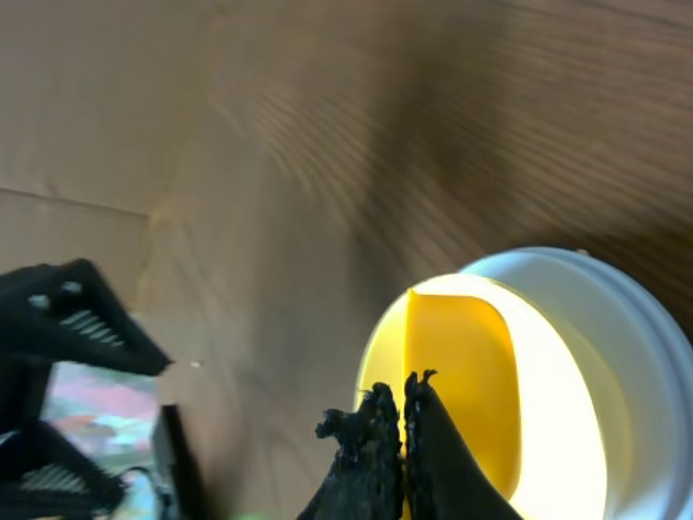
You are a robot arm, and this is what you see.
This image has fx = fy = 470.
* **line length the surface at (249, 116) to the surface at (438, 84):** 350 millimeters
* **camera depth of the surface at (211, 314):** 624 millimeters
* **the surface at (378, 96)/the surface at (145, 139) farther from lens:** The surface at (145, 139)
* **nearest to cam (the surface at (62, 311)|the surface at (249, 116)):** The surface at (62, 311)
